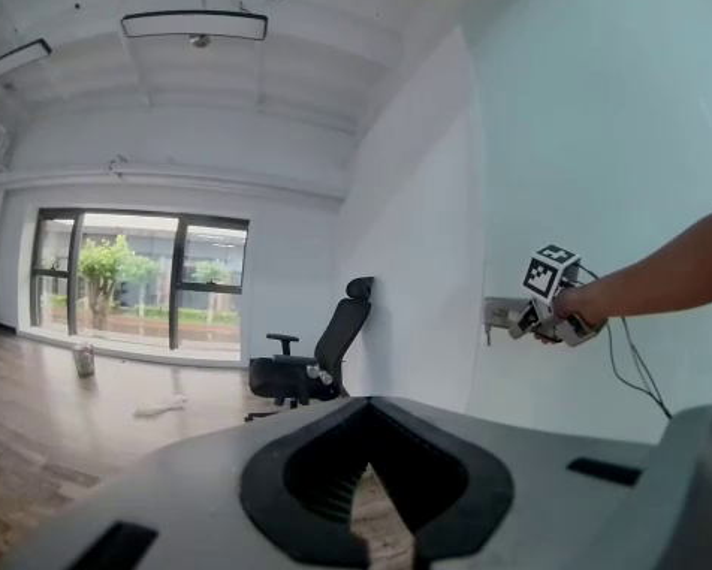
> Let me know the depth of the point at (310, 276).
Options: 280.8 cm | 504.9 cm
280.8 cm
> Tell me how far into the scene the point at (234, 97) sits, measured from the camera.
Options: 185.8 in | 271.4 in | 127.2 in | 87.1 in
87.1 in
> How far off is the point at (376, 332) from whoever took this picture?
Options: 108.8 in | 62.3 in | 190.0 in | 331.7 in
62.3 in
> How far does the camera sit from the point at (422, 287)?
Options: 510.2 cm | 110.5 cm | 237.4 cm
110.5 cm
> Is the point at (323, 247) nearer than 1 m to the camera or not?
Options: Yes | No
No
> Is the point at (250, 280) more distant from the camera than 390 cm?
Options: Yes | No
No
